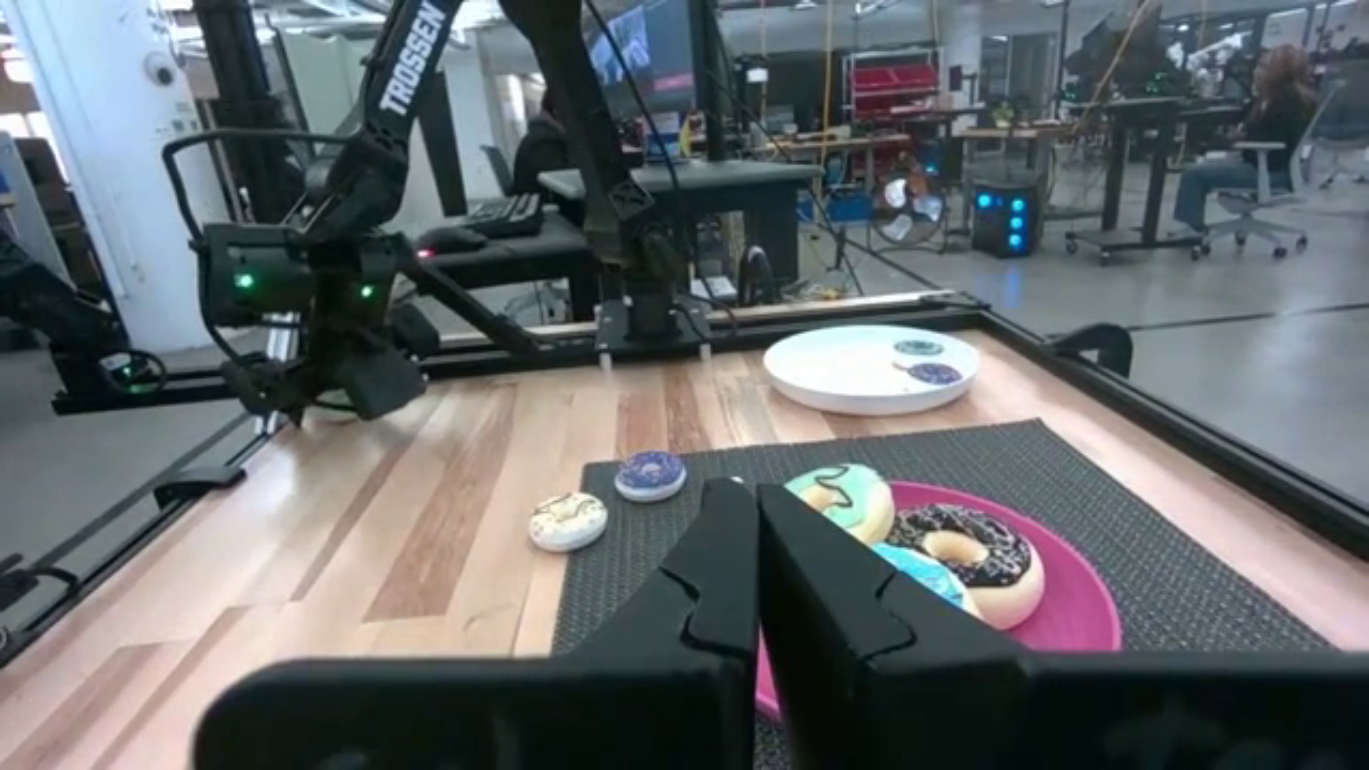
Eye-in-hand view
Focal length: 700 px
Query: farther from camera: the pink plate seen at (1072, 623) or the tiny cream donut seen at (567, 522)?
Result: The tiny cream donut
Query: Can I get the width of the tiny cream donut seen at (567, 522)? I need it in mm.
Result: Approx. 49 mm
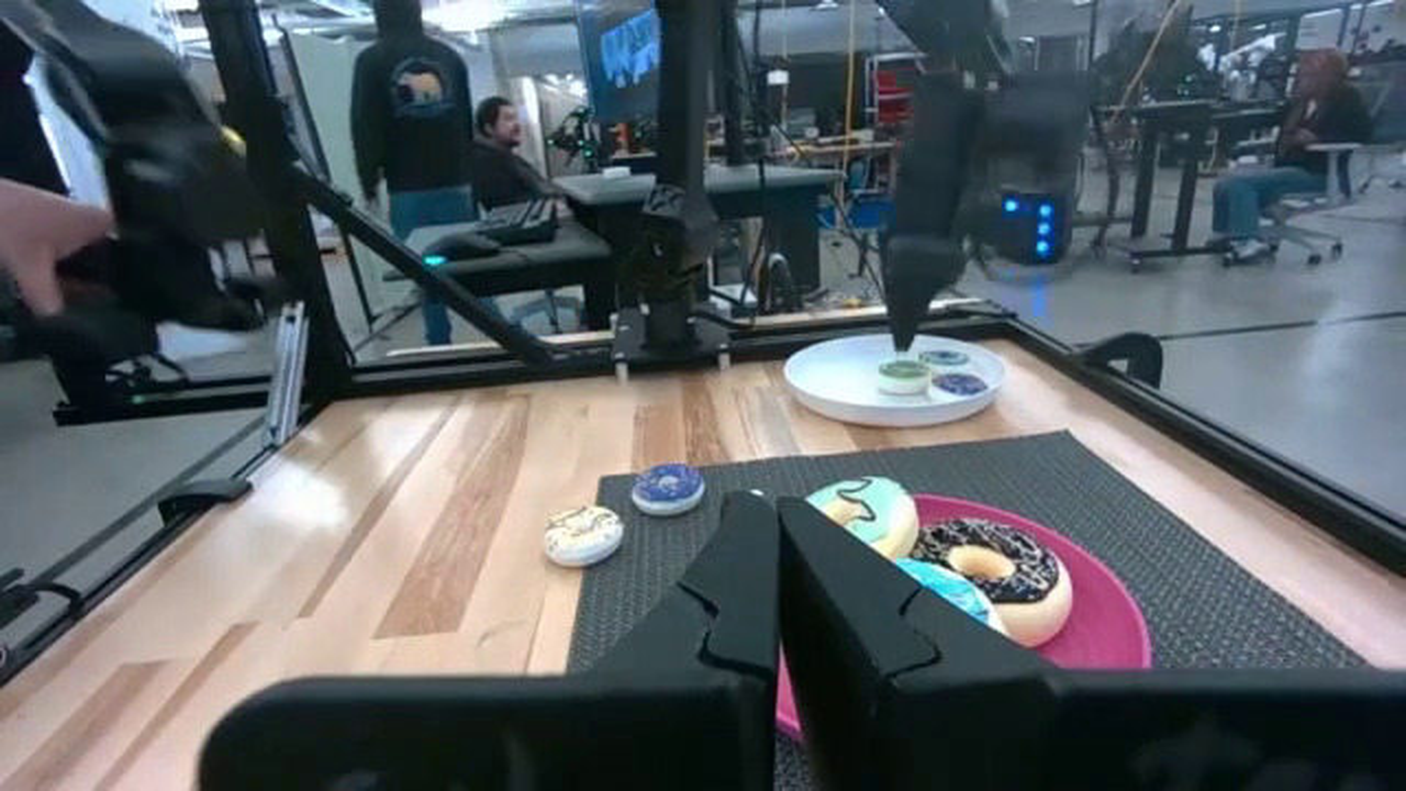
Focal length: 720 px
Query: farther from camera: the pink plate seen at (1101, 640) or the tiny cream donut seen at (587, 528)?
Result: The tiny cream donut
